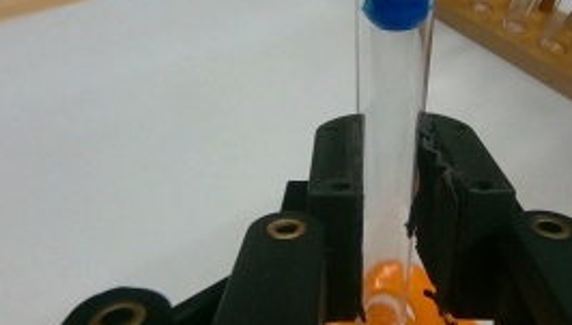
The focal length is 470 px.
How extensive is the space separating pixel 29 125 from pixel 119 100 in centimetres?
4.6

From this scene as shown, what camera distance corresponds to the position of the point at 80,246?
0.701ft

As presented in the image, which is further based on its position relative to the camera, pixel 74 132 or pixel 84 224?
pixel 74 132

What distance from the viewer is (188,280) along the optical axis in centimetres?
19.9

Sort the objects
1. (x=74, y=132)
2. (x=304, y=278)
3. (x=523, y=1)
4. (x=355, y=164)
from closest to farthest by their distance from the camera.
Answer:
(x=304, y=278) → (x=355, y=164) → (x=74, y=132) → (x=523, y=1)

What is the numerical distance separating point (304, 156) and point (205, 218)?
5.9 cm

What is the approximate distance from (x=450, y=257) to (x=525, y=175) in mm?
181

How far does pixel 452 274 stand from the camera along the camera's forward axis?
0.077m

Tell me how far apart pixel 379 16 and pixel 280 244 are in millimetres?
37

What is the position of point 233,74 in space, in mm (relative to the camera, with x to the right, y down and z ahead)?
(-32, -55, 293)

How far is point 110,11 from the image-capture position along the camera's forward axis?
0.347 m

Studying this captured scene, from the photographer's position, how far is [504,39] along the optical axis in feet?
0.957

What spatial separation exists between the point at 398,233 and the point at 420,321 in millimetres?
55

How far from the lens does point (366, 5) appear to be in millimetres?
69

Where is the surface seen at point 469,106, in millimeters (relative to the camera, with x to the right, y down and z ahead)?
(110, -33, 266)

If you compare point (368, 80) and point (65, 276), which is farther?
point (65, 276)

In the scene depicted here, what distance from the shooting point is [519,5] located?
0.294 metres

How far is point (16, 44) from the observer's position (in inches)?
12.61

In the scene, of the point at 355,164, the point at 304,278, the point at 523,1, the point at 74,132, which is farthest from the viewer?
the point at 523,1

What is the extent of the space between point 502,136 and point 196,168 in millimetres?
166

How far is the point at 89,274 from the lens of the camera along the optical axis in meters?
0.204

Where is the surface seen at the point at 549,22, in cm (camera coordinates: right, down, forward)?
(17.7, -9.4, 29.0)

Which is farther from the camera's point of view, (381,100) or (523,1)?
(523,1)
